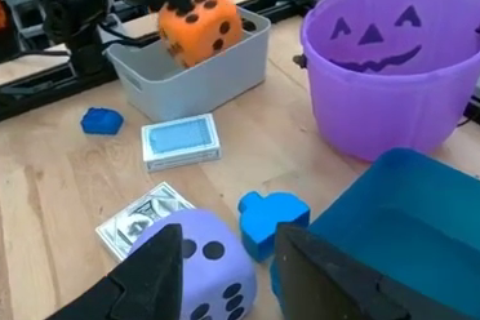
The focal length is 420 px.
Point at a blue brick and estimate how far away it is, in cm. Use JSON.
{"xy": [102, 120], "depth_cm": 55.6}
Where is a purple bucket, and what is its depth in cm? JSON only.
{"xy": [400, 34], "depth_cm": 48.0}
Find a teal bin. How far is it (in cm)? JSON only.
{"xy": [444, 231], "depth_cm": 37.9}
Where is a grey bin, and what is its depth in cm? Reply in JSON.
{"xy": [172, 92], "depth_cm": 50.5}
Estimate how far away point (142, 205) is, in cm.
43.7
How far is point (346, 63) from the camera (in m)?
0.508
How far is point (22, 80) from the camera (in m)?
0.659
